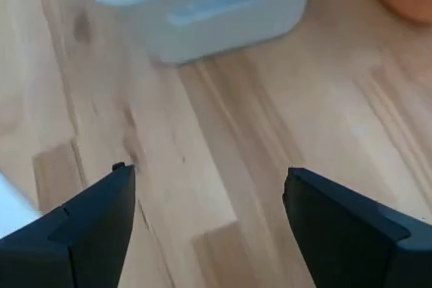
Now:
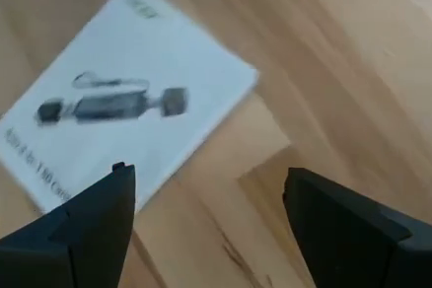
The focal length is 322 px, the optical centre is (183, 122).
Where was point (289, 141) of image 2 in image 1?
[235, 218]
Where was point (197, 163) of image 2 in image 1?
[166, 219]
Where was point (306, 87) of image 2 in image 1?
[257, 179]
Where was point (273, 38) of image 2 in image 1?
[241, 138]
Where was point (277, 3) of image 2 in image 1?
[250, 112]
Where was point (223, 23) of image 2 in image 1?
[208, 119]
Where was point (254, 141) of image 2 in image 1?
[211, 212]
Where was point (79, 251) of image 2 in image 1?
on the gripper
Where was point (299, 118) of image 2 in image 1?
[247, 202]
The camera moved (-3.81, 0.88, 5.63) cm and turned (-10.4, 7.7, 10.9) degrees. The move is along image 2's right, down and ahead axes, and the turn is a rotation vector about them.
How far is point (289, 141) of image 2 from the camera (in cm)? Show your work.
Same point in image 1: (235, 218)
Lens distortion: small
Without the rotation = (235, 218) rotated by (10.4, -7.7, -10.9) degrees = (201, 149)
Parallax in x = 201 − 289 = -88 px
Pixels from centre = 201 − 183 = 18 px
Depth = (focal length × move right − pixels from centre × move ahead) ÷ parallax = (322 × (-3.81) − 18 × 5.63) ÷ (-88) = (-1226.82 − 101.34) ÷ (-88) = -1328.16 ÷ (-88) = 15.1 cm
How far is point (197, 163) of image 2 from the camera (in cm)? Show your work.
Same point in image 1: (166, 219)
Lens distortion: small
Without the rotation = (166, 219) rotated by (10.4, -7.7, -10.9) degrees = (137, 164)
Parallax in x = 137 − 197 = -60 px
Pixels from centre = 137 − 183 = -46 px
Depth = (focal length × move right − pixels from centre × move ahead) ÷ parallax = (322 × (-3.81) − (-46) × 5.63) ÷ (-60) = (-1226.82 − (-258.98)) ÷ (-60) = -967.84 ÷ (-60) = 16.1 cm
